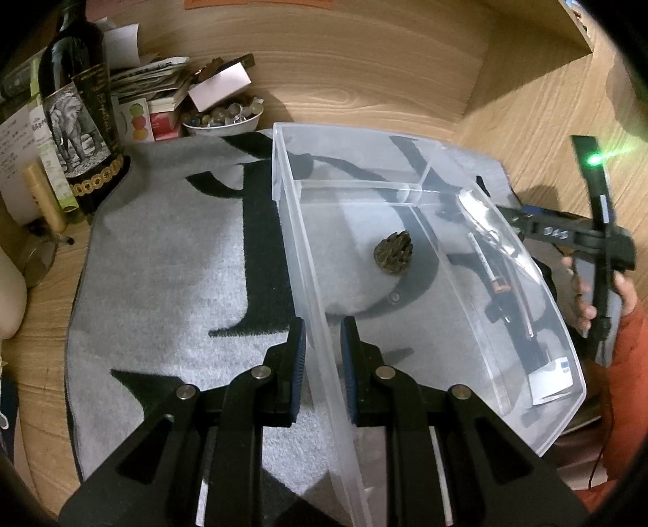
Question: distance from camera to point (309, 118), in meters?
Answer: About 0.354 m.

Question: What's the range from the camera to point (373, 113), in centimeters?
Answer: Close to 37.2 cm.

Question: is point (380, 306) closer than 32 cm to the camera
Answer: Yes

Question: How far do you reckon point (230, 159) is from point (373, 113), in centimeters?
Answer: Roughly 27.1 cm in a straight line.

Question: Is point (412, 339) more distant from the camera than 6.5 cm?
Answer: Yes

